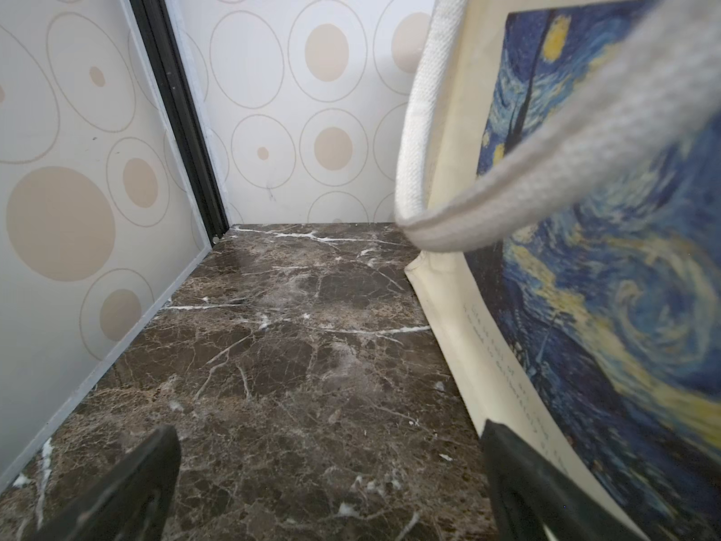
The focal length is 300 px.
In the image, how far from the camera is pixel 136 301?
35.6 centimetres

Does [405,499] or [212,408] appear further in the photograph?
[212,408]

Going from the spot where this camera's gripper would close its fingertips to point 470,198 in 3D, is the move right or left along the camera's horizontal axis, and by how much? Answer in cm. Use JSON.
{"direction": "right", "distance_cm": 3.5}

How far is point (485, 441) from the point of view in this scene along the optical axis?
98 millimetres

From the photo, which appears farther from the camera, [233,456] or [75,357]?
[75,357]

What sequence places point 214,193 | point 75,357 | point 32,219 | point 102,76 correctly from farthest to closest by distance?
point 214,193 → point 102,76 → point 75,357 → point 32,219

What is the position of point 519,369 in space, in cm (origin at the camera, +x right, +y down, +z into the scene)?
(8.4, 5.0, 17.1)

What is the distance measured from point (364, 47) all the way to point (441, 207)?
386 millimetres

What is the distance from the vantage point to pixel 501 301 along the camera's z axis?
0.183 m

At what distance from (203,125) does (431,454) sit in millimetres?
491

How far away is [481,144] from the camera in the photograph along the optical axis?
21.9 centimetres

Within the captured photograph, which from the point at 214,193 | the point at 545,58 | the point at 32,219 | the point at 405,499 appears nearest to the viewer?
the point at 545,58

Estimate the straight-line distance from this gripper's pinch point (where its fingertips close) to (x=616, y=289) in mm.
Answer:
103

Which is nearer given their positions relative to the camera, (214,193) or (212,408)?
(212,408)

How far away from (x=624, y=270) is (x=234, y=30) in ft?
1.552

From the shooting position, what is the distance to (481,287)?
211 mm

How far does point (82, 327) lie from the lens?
0.941 ft

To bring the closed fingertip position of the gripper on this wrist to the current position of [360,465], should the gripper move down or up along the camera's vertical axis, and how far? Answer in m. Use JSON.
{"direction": "down", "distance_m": 0.065}

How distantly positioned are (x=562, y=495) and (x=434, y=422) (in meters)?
0.156

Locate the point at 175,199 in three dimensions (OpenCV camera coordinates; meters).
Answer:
(-0.280, -0.100, 0.428)

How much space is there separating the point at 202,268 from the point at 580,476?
0.389m

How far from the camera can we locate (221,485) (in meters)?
0.181

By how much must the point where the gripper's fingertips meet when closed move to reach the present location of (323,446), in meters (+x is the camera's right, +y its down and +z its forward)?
(-0.016, 0.060, 0.107)

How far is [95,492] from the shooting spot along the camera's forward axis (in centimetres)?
6.2

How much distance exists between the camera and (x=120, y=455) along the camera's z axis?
193 millimetres

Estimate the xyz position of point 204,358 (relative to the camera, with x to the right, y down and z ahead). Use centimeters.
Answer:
(-14.0, 7.4, 25.8)

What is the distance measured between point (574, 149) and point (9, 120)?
38.4 cm
